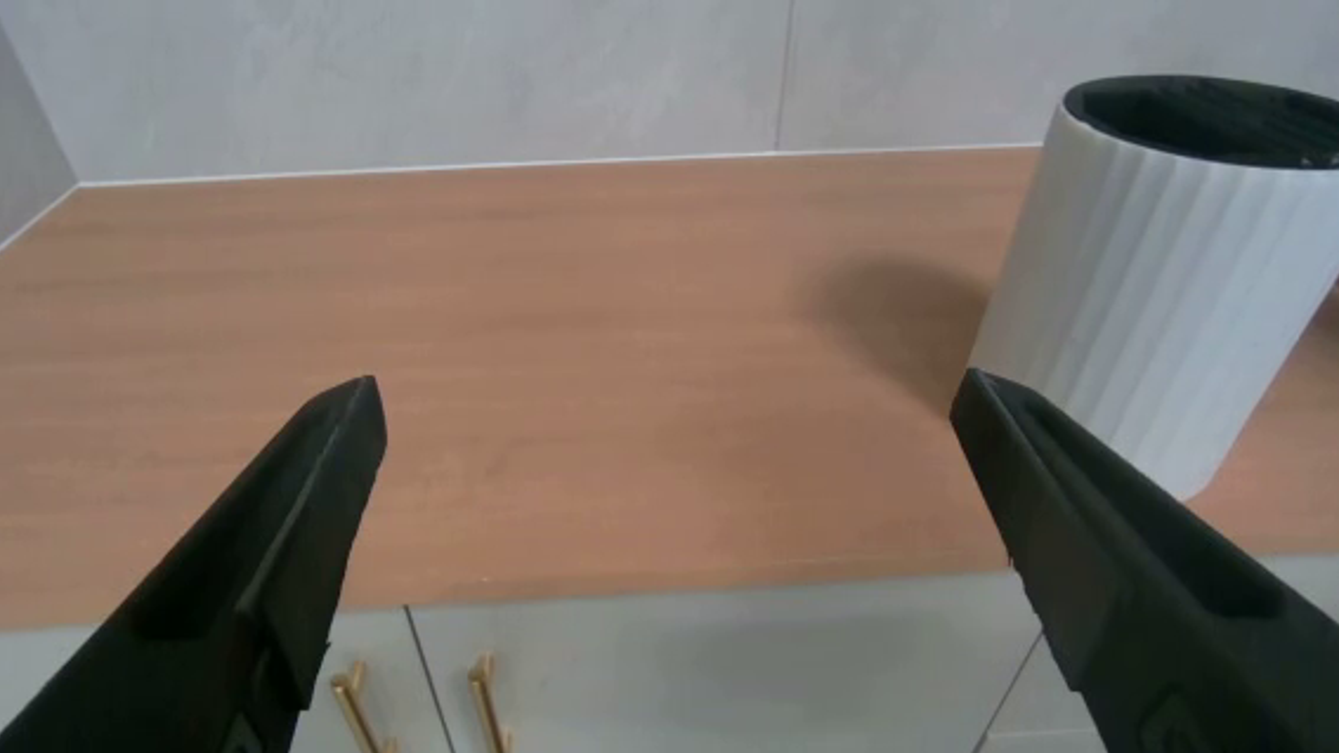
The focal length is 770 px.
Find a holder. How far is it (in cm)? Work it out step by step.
Pixel: (1174, 260)
Edge pixels: (1042, 157), (1305, 324)
Apparent size = √((1305 - 1042)² + (324 - 157)²) = 312 px
True size ≈ 14.1 cm
Distance = focal length · true size / apparent size = 770 · 14.1 / 312 = 34.8 cm
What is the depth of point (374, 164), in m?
0.834
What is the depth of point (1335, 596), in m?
0.451
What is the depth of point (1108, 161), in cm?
34.7
